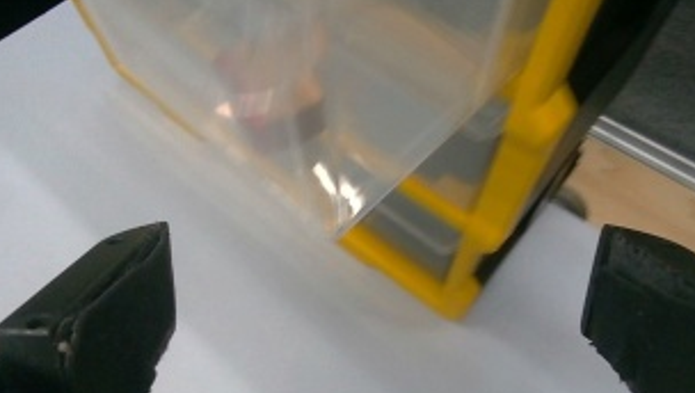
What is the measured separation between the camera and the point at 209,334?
34.1 cm

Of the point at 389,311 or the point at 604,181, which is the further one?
the point at 604,181

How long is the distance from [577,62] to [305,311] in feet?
0.810

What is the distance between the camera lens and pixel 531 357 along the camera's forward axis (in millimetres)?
328

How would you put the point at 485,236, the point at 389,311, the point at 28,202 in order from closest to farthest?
the point at 485,236, the point at 389,311, the point at 28,202

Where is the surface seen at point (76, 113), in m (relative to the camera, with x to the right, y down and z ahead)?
(-0.255, -0.078, 0.459)

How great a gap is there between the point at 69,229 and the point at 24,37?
26.3cm

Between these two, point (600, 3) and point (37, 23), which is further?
point (37, 23)

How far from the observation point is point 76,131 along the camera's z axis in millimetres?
447

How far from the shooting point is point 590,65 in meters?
0.172

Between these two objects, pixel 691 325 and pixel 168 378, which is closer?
pixel 691 325

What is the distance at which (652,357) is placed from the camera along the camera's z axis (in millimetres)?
78

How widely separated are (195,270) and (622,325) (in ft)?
1.076

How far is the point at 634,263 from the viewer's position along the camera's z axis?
8.2 centimetres

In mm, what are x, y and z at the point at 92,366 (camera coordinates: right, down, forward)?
(-35, 23, 65)

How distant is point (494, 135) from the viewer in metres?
0.207

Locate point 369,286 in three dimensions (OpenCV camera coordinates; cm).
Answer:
(1.5, 6.6, 35.8)

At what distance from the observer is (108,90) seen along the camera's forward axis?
47.3 cm

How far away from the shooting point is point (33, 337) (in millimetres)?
59

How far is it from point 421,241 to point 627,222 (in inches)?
7.99

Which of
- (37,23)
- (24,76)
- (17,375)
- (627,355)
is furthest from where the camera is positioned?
(37,23)

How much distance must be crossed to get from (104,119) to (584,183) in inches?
16.76

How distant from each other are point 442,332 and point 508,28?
0.243 m
